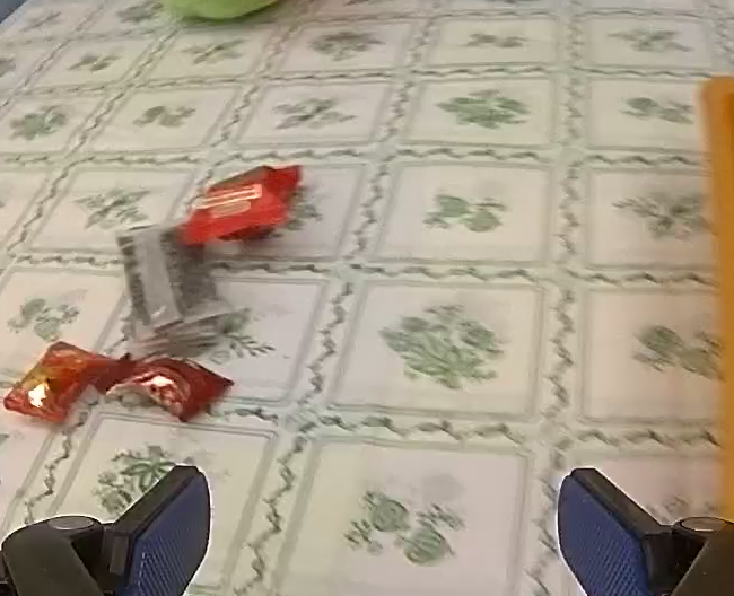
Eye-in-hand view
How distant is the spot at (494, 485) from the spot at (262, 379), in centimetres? Measured point to point, the spot at (262, 379) and the spot at (494, 485) are 11.1 cm apart.
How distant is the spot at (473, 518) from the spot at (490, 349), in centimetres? Measured point to point, the spot at (490, 349) and the spot at (473, 518) are 8.2 cm apart.
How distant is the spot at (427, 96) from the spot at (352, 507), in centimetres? Measured point to point, the spot at (352, 507) and the spot at (427, 96) are 27.4 cm apart.
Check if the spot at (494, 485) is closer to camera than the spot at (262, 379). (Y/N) Y
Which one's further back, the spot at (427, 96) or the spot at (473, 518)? Given the spot at (427, 96) and the spot at (473, 518), the farther one from the lens is the spot at (427, 96).
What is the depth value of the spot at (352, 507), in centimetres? Along the camera's viewing axis, the spot at (352, 507) is 30.6 cm out.
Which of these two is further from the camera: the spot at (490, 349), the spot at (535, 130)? Measured from the camera, the farther of the spot at (490, 349) and the spot at (535, 130) is the spot at (535, 130).
